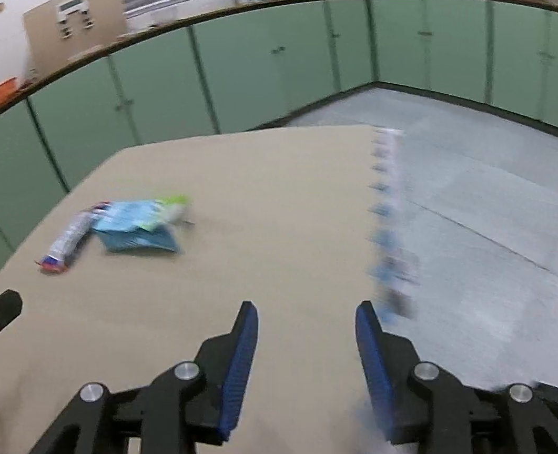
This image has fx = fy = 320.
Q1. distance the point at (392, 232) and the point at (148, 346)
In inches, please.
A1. 8.7 inches.

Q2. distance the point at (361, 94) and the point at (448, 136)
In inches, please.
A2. 36.0 inches.

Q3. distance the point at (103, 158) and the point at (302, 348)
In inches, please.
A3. 60.8 inches.

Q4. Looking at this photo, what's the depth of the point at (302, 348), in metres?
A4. 0.201 metres.

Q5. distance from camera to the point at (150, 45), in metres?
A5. 1.284 metres.

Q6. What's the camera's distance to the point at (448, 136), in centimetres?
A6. 143.2 centimetres.

